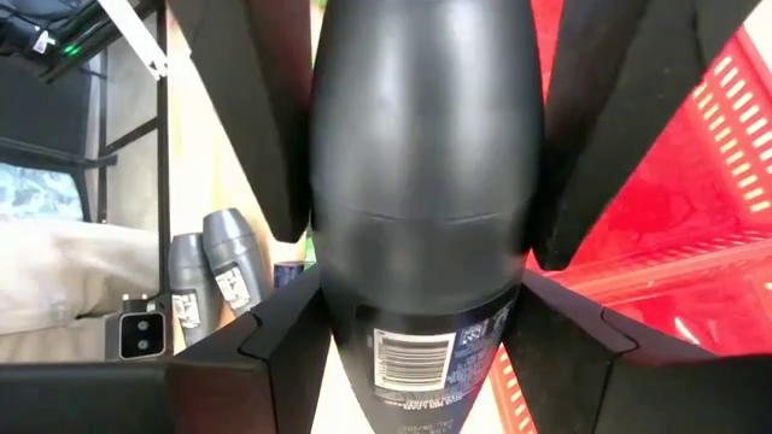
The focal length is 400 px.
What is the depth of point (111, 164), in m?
2.26
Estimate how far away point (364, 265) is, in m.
0.07
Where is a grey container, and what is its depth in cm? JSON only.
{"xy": [232, 246], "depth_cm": 34.6}
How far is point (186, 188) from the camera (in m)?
0.44
